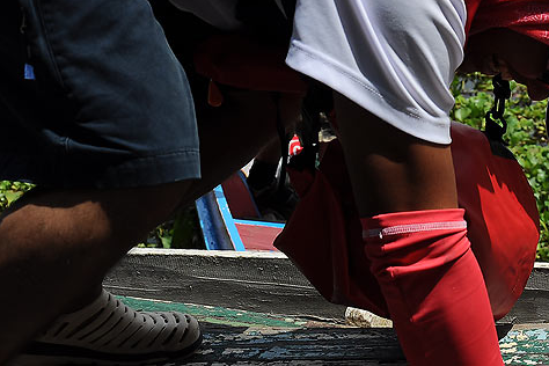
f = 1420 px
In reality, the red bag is 1 foot wide.
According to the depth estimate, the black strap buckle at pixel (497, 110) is 7 feet from the camera.
